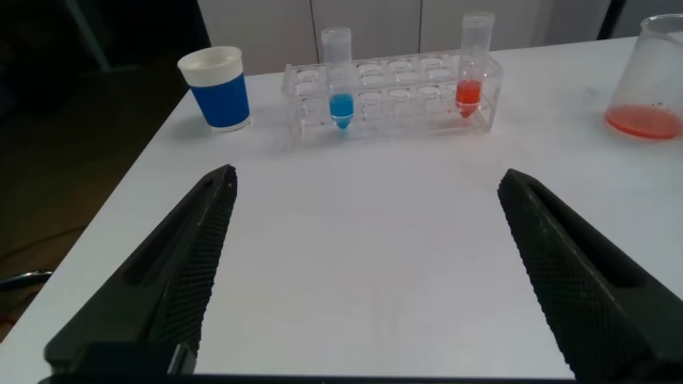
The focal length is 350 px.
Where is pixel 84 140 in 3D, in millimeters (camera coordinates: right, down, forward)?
(-1543, -311, 2104)

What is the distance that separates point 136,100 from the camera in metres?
2.466

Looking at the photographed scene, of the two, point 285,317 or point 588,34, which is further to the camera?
point 588,34

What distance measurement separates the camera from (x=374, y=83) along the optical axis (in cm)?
38.2

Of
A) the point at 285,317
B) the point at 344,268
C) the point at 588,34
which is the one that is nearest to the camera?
the point at 285,317

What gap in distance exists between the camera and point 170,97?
244.3cm

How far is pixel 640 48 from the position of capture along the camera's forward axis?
1.104ft

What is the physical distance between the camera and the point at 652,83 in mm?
335

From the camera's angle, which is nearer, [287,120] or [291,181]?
[291,181]

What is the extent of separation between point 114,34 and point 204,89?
3359mm

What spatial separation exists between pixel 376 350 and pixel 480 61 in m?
0.311

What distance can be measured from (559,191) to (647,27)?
0.607ft

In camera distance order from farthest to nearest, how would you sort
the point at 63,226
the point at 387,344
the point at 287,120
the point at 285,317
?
the point at 63,226 > the point at 287,120 > the point at 285,317 > the point at 387,344

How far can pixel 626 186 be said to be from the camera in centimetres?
31.5

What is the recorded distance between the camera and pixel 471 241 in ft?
0.932

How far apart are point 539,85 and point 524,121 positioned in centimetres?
10.5

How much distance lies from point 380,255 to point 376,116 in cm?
18.6

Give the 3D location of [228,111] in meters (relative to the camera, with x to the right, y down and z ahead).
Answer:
(-0.137, -0.102, 0.444)

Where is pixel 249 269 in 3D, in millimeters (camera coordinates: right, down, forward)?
(-72, 65, 286)

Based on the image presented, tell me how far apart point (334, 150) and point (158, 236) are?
330 millimetres

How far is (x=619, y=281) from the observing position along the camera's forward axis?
7.2 centimetres

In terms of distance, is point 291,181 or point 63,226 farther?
point 63,226

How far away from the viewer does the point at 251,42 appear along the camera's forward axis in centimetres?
117.8
